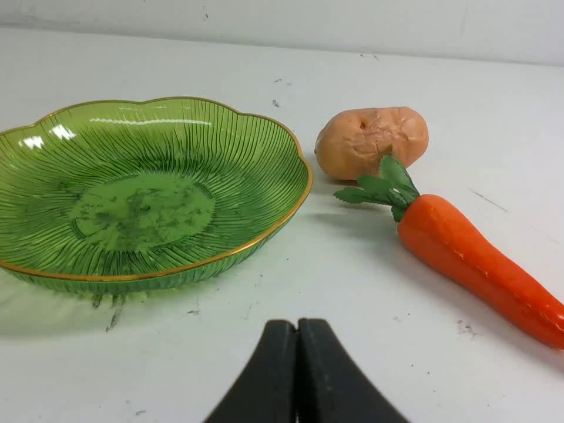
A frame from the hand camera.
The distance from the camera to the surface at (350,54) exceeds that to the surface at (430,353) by 431 millimeters.
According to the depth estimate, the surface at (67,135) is 441 millimeters from the camera.
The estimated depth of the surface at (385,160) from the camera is 404 millimeters.
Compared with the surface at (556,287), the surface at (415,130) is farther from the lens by 83 millimeters.
